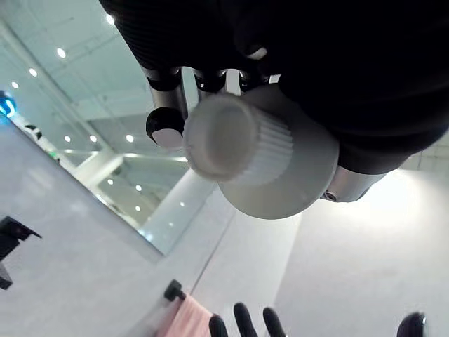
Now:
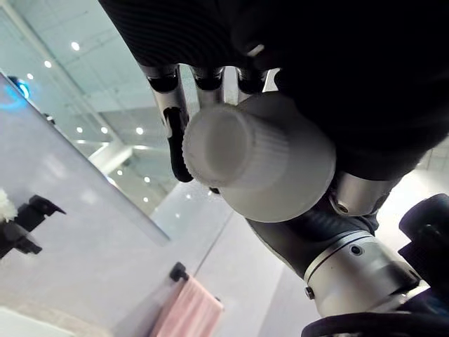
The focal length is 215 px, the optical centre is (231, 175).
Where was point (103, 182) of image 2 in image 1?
[87, 197]
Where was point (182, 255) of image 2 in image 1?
[177, 271]
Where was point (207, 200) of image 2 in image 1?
[203, 210]
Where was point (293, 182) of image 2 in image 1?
moved
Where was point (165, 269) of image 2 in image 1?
[159, 289]
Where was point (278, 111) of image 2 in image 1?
on the gripper
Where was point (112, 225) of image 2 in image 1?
[99, 244]
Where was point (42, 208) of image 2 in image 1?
[14, 231]
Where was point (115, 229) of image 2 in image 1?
[102, 248]
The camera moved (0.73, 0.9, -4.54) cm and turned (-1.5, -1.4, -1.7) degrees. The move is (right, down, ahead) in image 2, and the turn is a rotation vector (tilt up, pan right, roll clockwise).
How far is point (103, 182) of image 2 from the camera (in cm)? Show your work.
Match in image 1: (87, 197)
Lens distortion: small
Without the rotation = (87, 197) rotated by (1.5, 1.4, 1.7) degrees = (94, 187)
Parallax in x = 94 − 103 = -9 px, too small to triangulate
Estimated depth ≈ 57.5 cm
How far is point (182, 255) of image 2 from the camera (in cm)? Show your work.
Match in image 1: (177, 271)
Lens distortion: small
Without the rotation = (177, 271) rotated by (1.5, 1.4, 1.7) degrees = (180, 262)
Parallax in y = 262 − 255 = 7 px, too small to triangulate
Estimated depth ≈ 78.4 cm
